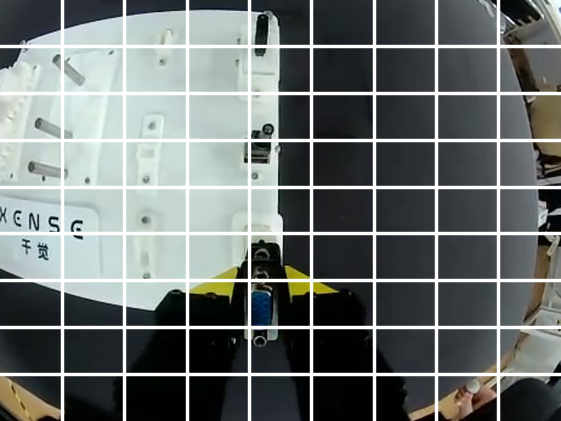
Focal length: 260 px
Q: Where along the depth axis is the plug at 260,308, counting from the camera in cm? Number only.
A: 10.6
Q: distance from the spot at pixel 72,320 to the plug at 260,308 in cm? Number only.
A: 19.2
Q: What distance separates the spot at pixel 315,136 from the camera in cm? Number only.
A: 19.7
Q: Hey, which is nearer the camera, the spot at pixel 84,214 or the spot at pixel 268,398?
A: spot at pixel 84,214
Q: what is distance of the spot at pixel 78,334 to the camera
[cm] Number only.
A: 15.8
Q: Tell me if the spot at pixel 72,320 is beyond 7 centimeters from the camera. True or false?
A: true
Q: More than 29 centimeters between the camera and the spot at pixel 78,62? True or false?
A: false
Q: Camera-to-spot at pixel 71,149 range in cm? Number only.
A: 14.7
